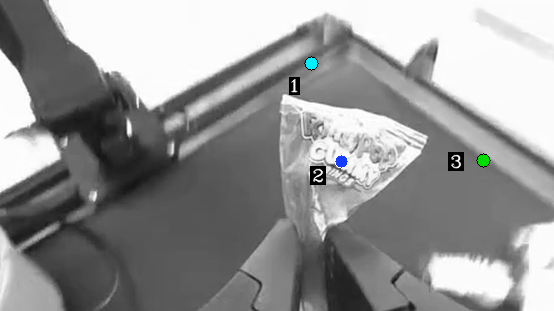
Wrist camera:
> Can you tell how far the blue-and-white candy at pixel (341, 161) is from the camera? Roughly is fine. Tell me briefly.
Approximately 98 mm.
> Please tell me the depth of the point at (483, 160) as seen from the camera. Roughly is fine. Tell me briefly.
Roughly 479 mm from the viewpoint.
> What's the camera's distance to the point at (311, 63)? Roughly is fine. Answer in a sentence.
The depth is 604 mm.
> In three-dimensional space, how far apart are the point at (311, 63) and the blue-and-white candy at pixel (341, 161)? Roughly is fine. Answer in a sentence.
My estimate is 525 mm.
